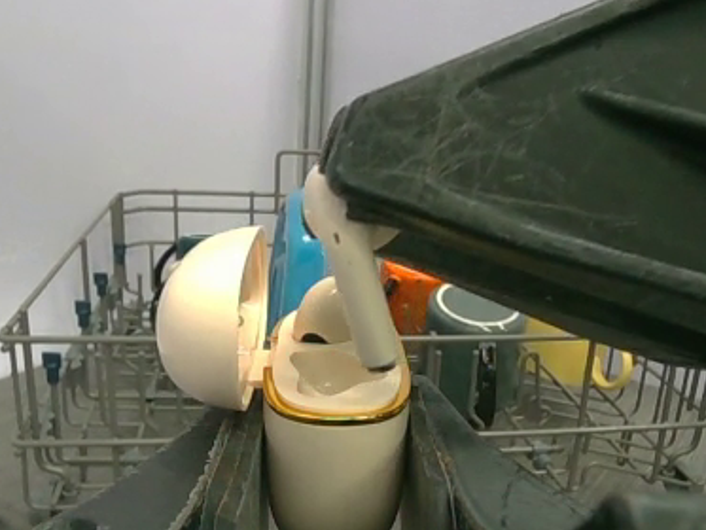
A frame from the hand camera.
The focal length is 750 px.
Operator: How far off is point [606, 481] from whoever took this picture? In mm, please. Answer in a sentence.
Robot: From the lens, point [606, 481] is about 600 mm away.
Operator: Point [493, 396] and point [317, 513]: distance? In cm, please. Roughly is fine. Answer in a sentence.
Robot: The distance from point [493, 396] to point [317, 513] is 49 cm.
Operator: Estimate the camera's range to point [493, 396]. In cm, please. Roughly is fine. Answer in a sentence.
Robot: The distance from the camera to point [493, 396] is 58 cm.
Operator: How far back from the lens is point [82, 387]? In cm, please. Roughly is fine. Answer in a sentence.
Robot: Along the camera's viewing axis, point [82, 387] is 70 cm out.
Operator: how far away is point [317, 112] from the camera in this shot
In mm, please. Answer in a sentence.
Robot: Point [317, 112] sits 1043 mm from the camera.
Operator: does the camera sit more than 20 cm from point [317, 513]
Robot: no
